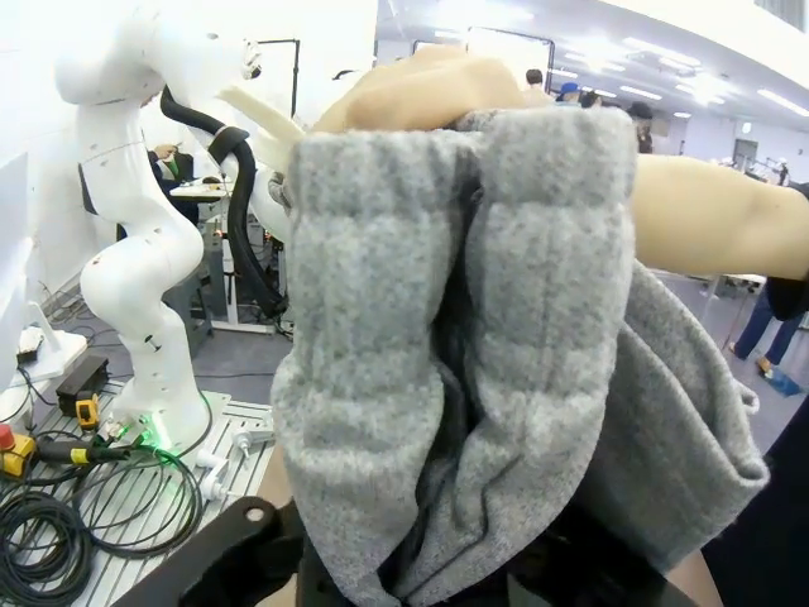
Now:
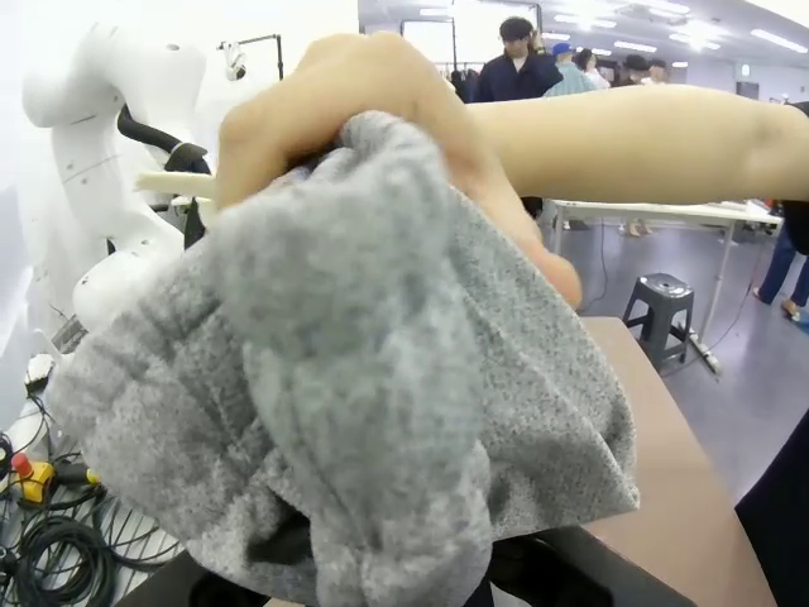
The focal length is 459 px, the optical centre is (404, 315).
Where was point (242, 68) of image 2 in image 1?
[257, 68]
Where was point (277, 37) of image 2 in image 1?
[296, 42]
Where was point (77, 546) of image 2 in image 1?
[55, 525]
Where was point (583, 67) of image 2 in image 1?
[588, 109]
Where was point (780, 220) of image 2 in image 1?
[763, 279]
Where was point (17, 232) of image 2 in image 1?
[23, 200]
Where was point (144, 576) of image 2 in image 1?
[122, 561]
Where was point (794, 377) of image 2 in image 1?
[761, 432]
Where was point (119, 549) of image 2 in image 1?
[97, 532]
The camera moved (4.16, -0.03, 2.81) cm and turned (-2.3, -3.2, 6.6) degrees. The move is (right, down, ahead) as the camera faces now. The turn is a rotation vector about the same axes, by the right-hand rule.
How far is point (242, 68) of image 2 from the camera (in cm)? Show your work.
Match in image 1: (257, 68)
Lens distortion: too large to triangulate
Depth ≈ 211.3 cm
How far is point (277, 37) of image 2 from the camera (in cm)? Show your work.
Match in image 1: (296, 42)
Lens distortion: too large to triangulate
Depth ≈ 206.3 cm
